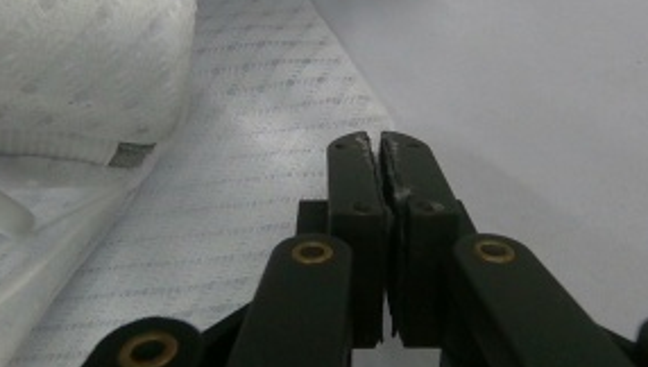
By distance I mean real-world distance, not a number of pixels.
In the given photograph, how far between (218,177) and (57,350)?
0.051m

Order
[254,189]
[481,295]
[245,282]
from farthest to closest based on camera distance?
[254,189]
[245,282]
[481,295]

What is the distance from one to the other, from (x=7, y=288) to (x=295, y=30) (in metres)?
0.092

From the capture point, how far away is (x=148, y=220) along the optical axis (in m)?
0.117

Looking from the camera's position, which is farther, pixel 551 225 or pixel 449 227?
pixel 551 225

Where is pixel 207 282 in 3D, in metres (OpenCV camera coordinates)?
(-0.023, 0.019, 0.099)

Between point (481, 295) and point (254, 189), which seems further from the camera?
point (254, 189)

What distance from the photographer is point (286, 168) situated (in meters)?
0.119

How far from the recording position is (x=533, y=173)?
110mm

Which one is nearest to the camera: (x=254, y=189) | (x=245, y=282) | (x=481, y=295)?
(x=481, y=295)

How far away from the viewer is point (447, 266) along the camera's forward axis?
0.075 m

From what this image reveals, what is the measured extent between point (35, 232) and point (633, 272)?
12.7 centimetres

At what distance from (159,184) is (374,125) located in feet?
0.177

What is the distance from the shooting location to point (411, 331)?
0.081 m

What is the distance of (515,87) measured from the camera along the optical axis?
117mm

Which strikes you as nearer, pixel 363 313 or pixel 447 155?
pixel 363 313

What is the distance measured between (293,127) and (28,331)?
7.5cm

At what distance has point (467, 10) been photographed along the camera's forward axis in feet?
0.412

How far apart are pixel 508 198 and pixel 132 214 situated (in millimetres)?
85

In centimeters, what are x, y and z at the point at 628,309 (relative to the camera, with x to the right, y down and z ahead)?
(6.2, 2.6, 9.9)

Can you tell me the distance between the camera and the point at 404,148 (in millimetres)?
95

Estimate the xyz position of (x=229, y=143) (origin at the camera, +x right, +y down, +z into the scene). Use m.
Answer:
(-0.023, -0.010, 0.122)

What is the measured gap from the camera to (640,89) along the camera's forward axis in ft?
0.372
